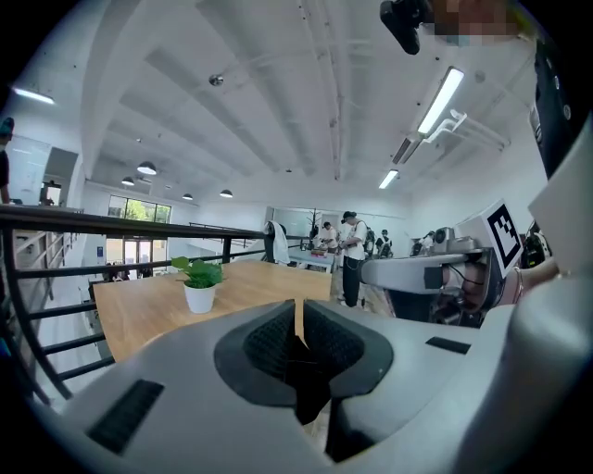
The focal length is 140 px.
Tell me if the point at column 369, row 189 is nearer to the camera than 2.1 metres.
A. No
B. Yes
Answer: A
Distance of the potted plant at pixel column 199, row 286 from the lens?
A. 0.75 metres
B. 0.37 metres
C. 0.09 metres
D. 0.18 metres
Answer: B
If you measured from the camera, would the point at column 352, row 255 or the point at column 252, row 205 be closer?
A. the point at column 252, row 205
B. the point at column 352, row 255
Answer: B
